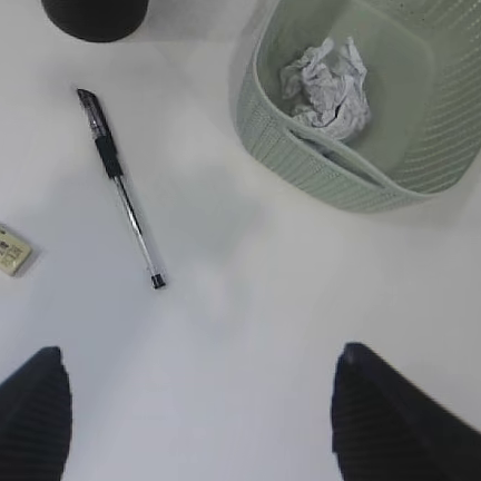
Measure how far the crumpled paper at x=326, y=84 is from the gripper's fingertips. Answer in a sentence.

The crumpled paper at x=326, y=84 is located 311 mm from the end effector's fingertips.

